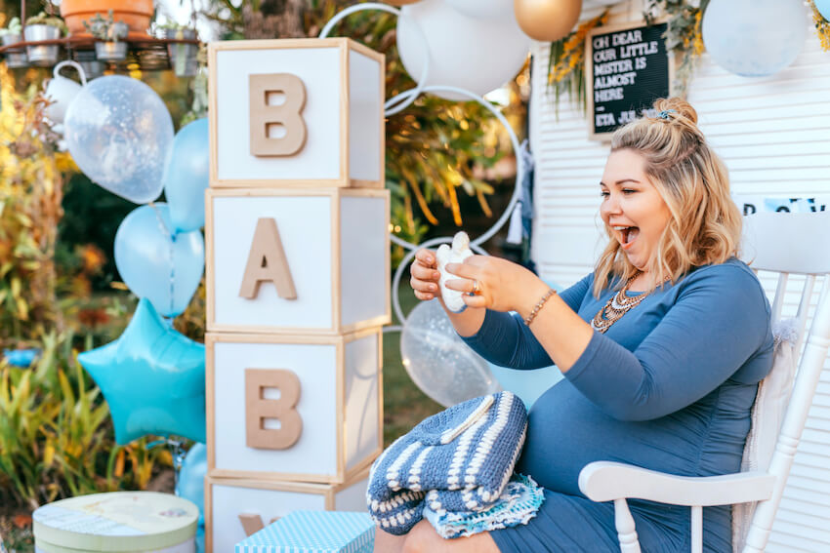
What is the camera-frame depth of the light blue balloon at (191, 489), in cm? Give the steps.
Edge pixels: (204, 444), (199, 526)
Actual size across the line of sight ≈ 30.6 cm
Apparent size = sqrt((204 - 199)^2 + (526 - 444)^2) = 82 px
Focal length ≈ 810 px
Depth = focal length * actual size / apparent size = 810 * 30.6 / 82 = 302.3 cm
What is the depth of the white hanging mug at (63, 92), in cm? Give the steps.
Edge pixels: (78, 63), (46, 117)
Actual size across the line of sight ≈ 26.0 cm
Apparent size = sqrt((78 - 46)^2 + (117 - 63)^2) = 63 px
Depth = focal length * actual size / apparent size = 810 * 26.0 / 63 = 334.3 cm
